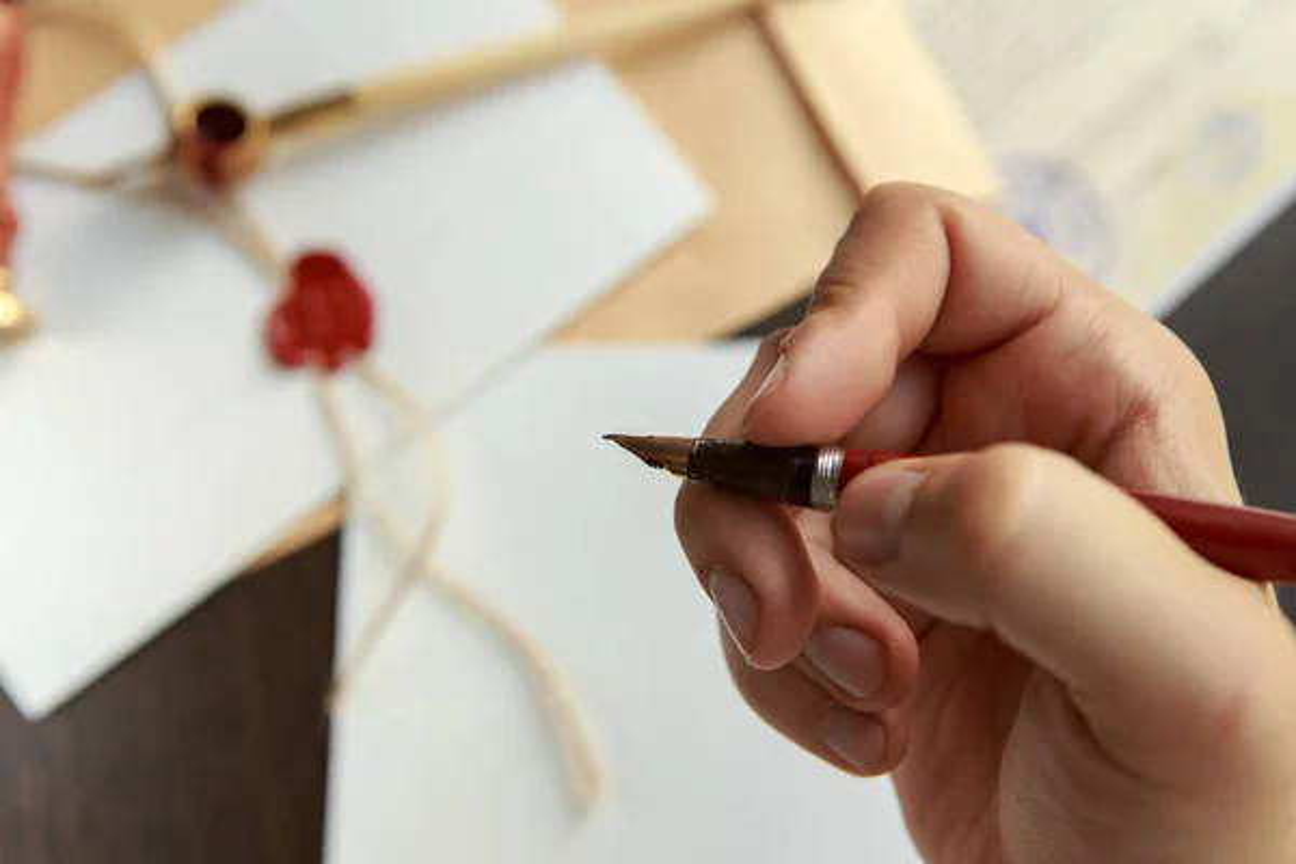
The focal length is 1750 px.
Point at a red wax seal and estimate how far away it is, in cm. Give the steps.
Location: (320, 314)
Opposite edges: (301, 366), (342, 260)
Span in pixels = sqrt((342 - 301)**2 + (366 - 260)**2) = 114 px
Actual span ~ 2.3 cm
Distance from the camera = focal length * actual span / span in pixels = 1750 * 2.3 / 114 = 35.3 cm
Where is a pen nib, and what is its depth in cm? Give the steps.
Location: (657, 452)
Opposite edges: (603, 437), (687, 461)
Span in pixels = sqrt((687 - 603)**2 + (461 - 437)**2) = 87 px
Actual span ~ 1.3 cm
Distance from the camera = focal length * actual span / span in pixels = 1750 * 1.3 / 87 = 26.1 cm
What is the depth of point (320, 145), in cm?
36.7
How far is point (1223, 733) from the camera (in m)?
0.225
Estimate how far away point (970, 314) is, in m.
0.287
